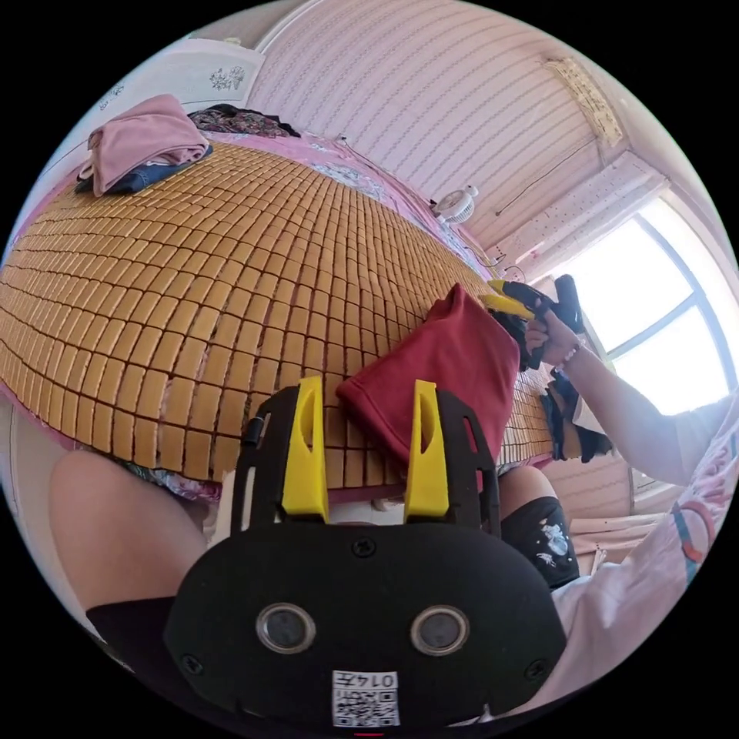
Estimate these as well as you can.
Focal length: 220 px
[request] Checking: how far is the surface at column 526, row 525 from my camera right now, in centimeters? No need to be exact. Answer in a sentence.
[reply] The range from the camera to the surface at column 526, row 525 is 24 cm.
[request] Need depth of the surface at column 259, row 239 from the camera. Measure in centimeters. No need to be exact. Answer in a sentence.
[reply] From the viewpoint of this photo, the surface at column 259, row 239 is 22 cm away.
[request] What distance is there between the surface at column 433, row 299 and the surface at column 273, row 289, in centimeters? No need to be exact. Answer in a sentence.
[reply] As the crow flies, the surface at column 433, row 299 to the surface at column 273, row 289 is 33 cm.
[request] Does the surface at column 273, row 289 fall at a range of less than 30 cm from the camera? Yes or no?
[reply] Yes
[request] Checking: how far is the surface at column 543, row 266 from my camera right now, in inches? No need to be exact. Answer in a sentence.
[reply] The depth of the surface at column 543, row 266 is 48 in.
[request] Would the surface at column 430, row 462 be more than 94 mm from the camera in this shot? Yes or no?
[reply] No
